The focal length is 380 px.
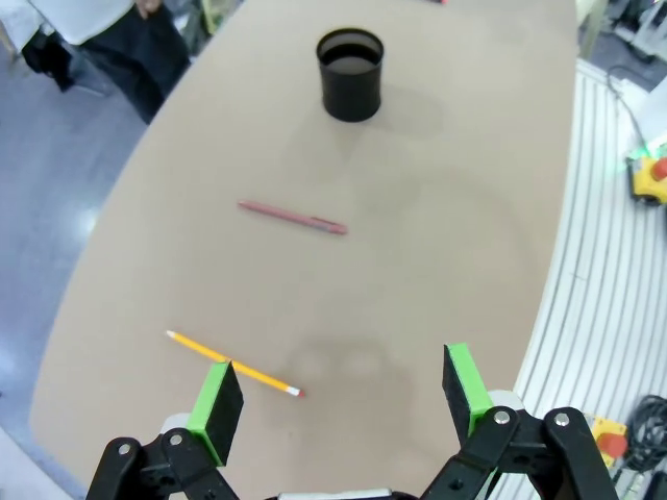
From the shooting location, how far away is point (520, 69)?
1.653 feet

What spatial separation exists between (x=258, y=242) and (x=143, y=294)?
172mm

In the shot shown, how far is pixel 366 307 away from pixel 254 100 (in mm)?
334

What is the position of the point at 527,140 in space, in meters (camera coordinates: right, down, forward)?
(0.273, -0.169, 0.473)

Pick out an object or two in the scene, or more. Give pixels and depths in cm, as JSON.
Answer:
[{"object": "pen holder", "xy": [350, 75], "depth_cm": 39.8}]

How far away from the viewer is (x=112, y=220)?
0.480 meters

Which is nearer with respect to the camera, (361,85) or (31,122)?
(361,85)

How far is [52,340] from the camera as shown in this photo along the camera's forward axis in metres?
0.445

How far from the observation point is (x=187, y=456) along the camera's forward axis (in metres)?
0.087

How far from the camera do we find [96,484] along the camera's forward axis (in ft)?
0.237

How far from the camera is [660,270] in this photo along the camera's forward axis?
54.2 cm

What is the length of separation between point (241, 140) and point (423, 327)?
344 mm

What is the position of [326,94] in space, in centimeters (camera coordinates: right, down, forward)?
(-1.2, -21.2, 45.6)

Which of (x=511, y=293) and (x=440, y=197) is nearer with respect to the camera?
(x=511, y=293)

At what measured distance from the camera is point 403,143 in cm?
47.9

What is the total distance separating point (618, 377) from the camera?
50.6cm

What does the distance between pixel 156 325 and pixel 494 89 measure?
22.89 inches

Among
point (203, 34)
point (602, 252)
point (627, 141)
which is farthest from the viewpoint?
point (203, 34)
